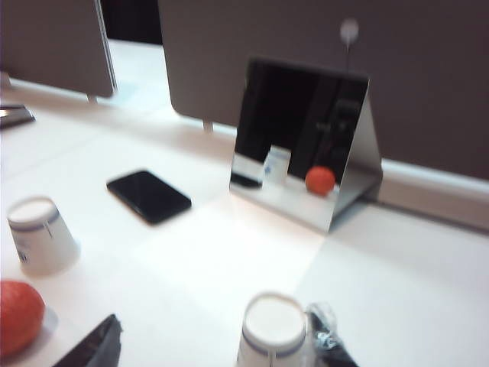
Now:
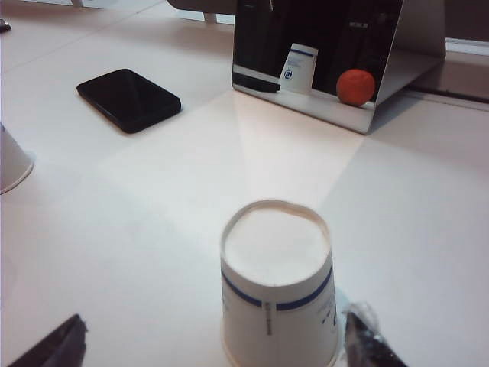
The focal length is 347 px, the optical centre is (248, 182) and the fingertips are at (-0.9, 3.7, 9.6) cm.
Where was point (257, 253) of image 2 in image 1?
[265, 324]
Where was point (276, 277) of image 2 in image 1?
[276, 337]
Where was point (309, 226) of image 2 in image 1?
[293, 309]
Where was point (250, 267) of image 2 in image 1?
[261, 332]
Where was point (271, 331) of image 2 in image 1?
out of view
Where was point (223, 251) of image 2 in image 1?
[245, 322]
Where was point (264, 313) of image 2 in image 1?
[269, 359]
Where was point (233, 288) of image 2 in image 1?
[249, 344]
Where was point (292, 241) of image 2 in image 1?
[283, 318]
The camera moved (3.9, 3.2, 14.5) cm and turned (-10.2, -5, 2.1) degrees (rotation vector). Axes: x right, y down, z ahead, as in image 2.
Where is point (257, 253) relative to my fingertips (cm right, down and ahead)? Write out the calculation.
In image 1: (265, 324)
Lens distortion: small
With the camera's turn undone = (265, 324) rotated by (10.2, 5, -2.1) degrees = (298, 256)
Disparity in x = 298 - 257 = 41 px
Pixels from centre = 298 - 248 = 50 px
Depth = (focal length * move right - pixels from centre * move ahead) / disparity = (347 * 3.9 - 50 * 14.5) / 41 = (1353.3 - 725) / 41 = 628.3 / 41 = 15.3 cm
Right of the camera = (x - centre x) * depth / focal length = (257 - 248) * 15.3 / 347 = 0.4 cm
Down from the camera = (y - centre y) * depth / focal length = (253 - 182) * 15.3 / 347 = 3.1 cm
From the fingertips = (right, down, depth) - fingertips = (0.4, 3.1, 15.3) - (-0.9, 3.7, 9.6) = (1.3, -0.6, 5.7) cm
Between the fingers? no
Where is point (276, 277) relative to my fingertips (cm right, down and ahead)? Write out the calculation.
In image 1: (276, 337)
Lens distortion: small
With the camera's turn undone = (276, 337) rotated by (10.2, 5, -2.1) degrees = (309, 267)
Disparity in x = 309 - 276 = 33 px
Pixels from centre = 309 - 248 = 61 px
Depth = (focal length * move right - pixels from centre * move ahead) / disparity = (347 * 3.9 - 61 * 14.5) / 33 = (1353.3 - 884.5) / 33 = 468.8 / 33 = 14.2 cm
Right of the camera = (x - centre x) * depth / focal length = (276 - 248) * 14.2 / 347 = 1.1 cm
Down from the camera = (y - centre y) * depth / focal length = (277 - 182) * 14.2 / 347 = 3.9 cm
From the fingertips = (right, down, depth) - fingertips = (1.1, 3.9, 14.2) - (-0.9, 3.7, 9.6) = (2.0, 0.2, 4.6) cm
Between the fingers? no
